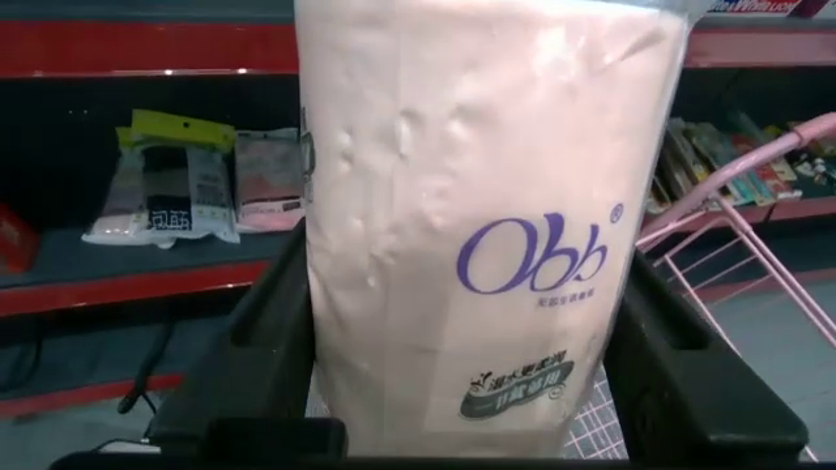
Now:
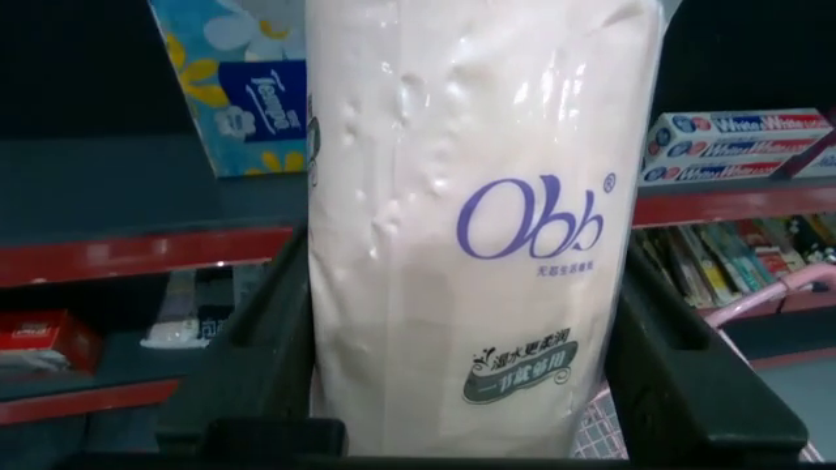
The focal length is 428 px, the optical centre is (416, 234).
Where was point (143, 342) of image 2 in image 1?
[85, 237]
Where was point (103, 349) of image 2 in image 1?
[38, 245]
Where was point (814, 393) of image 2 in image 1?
[791, 315]
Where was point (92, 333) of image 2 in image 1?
[21, 224]
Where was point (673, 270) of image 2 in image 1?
[664, 176]
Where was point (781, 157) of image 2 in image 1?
out of view
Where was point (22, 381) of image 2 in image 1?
out of view
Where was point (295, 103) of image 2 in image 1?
out of view
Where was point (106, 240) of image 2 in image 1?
out of view
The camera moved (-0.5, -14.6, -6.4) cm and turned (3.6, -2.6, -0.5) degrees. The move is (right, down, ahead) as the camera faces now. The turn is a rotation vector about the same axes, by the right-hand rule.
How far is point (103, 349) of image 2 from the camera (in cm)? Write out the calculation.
Same point in image 1: (38, 245)
Lens distortion: small
With the camera's turn undone = (38, 245) rotated by (-3.6, 2.6, 0.5) degrees = (70, 268)
Parallax in y = 268 - 349 = -81 px
Pixels from centre = 268 - 234 = 34 px
Depth = (focal length · move down - pixels from centre · move ahead) / parallax = (428 · (-14.6) - 34 · (-6.4)) / (-81) = (-6248.8 - (-217.6)) / (-81) = -6031.2 / (-81) = 74.5 cm
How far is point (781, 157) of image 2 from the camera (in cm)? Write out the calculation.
Same point in image 1: out of view, so can't triangulate
Depth ≈ 51.3 cm
